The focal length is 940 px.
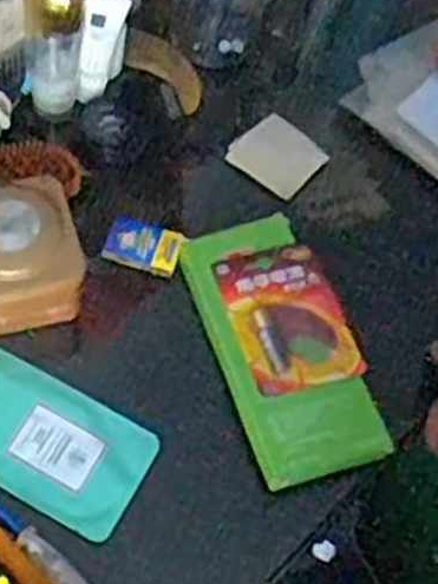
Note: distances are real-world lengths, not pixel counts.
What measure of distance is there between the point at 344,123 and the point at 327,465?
1.084 ft

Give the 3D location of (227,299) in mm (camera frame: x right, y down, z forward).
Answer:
(6, 5, 725)

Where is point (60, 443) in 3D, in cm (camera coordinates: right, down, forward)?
(-11.3, 10.8, 67.0)

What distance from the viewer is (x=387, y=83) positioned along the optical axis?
2.796ft

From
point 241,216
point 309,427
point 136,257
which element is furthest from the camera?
point 241,216

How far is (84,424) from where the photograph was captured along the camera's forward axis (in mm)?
682

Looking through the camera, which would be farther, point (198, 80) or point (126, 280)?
point (198, 80)

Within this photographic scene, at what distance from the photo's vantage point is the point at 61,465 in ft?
2.17

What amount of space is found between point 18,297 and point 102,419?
0.11 metres

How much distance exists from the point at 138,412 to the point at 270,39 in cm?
38.9

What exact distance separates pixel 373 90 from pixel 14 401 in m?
0.43

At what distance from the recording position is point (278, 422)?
0.68 metres

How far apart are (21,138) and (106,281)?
5.83 inches

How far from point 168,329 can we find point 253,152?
0.20m

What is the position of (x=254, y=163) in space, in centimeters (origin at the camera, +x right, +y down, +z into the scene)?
(3.1, -11.5, 83.8)

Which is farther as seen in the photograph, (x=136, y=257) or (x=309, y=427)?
(x=136, y=257)

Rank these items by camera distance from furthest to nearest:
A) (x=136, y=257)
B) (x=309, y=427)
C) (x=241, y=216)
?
(x=241, y=216)
(x=136, y=257)
(x=309, y=427)

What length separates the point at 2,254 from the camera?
2.156 feet

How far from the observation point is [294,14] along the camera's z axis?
0.90 m

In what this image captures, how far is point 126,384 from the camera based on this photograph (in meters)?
0.71

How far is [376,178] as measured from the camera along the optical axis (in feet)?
2.77

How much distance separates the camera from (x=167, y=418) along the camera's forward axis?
697 mm

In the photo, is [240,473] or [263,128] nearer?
[240,473]
